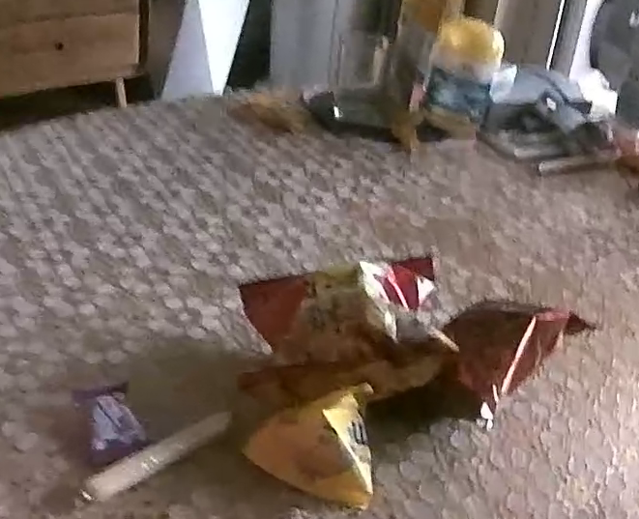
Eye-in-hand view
Which one is more in the foreground, the surface at [353, 116] or the surface at [565, 265]? -> The surface at [565, 265].
Distance to the surface at [547, 295] exceeds distance to the surface at [19, 285] by how much in centimetres? -> Approx. 7.3 cm.
Tell me if the surface at [479, 166] is beyond 100 cm from the camera. -> No.
Need depth of the surface at [82, 6] from the camera. In centimetres, please. -> Approx. 154.2 cm.
